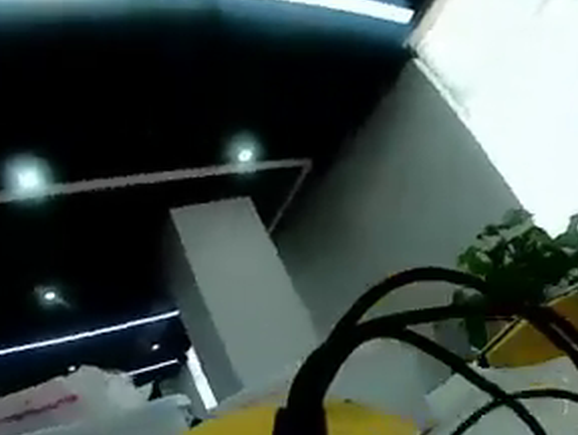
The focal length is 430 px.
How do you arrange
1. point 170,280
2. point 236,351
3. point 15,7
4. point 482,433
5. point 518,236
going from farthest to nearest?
point 170,280
point 236,351
point 15,7
point 518,236
point 482,433

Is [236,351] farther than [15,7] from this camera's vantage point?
Yes

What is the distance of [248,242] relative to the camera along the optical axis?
338.2cm

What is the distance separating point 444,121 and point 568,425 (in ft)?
8.933

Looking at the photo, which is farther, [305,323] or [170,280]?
[170,280]

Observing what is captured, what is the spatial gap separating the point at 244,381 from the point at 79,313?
2.834 meters

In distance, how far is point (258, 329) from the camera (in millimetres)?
2971

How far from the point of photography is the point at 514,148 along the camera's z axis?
2393 millimetres

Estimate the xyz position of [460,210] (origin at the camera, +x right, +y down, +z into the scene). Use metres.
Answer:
(1.195, -0.041, 2.801)

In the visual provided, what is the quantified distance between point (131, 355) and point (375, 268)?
13.406 feet

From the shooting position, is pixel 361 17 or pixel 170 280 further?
pixel 170 280

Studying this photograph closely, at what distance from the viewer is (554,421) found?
414 millimetres

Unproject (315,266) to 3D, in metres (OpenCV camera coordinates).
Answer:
(0.270, 0.512, 4.384)

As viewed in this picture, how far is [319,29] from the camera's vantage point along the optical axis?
2.644 metres

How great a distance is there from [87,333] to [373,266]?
365.3 cm

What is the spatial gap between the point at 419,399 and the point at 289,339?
2286 millimetres

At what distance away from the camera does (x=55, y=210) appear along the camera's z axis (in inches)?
121.44

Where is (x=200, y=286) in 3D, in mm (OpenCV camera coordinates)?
(-639, 503, 2995)

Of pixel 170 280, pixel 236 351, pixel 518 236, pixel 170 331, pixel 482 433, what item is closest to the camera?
pixel 482 433

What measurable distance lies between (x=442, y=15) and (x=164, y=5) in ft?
6.252

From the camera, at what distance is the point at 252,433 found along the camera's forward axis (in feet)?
0.297

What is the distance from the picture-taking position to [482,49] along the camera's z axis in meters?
2.450

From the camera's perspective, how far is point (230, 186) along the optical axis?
3855 millimetres
